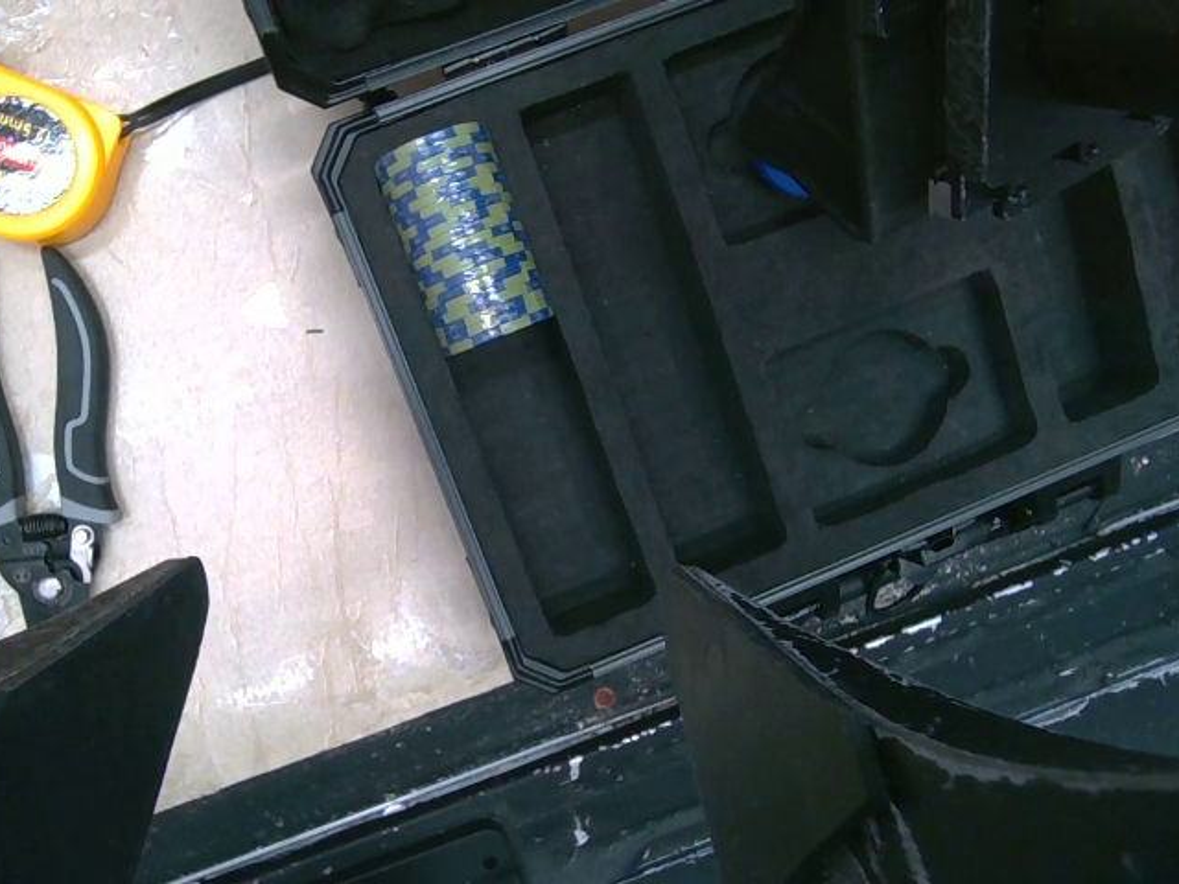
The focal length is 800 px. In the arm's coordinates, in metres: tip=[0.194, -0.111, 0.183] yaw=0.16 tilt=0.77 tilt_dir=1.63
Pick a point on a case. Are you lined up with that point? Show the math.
Case: pixel (791, 391)
Spot straight below the gripper: (411, 472)
Error right in the picture ≈ 0.139 m
Error up in the picture ≈ 0.034 m
Picture right, in the arm's axes = (cos(yaw), sin(yaw)) = (cos(0.16), sin(0.16)) = (0.987, 0.159)
Picture up, in the arm's axes = (-sin(yaw), cos(yaw)) = (-0.159, 0.987)
Move = error right × picture right + error up × picture up = 0.139 × (0.987, 0.159) + 0.034 × (-0.159, 0.987) = (0.132, 0.056) m
Goal = tip + move = (0.194, -0.111) + (0.132, 0.056) = (0.326, -0.055) m
Distance to move = √(0.132² + 0.056²) = 0.143 m
Lined up (within 0.02 m)? 0.143 ≥ 0.02, so no
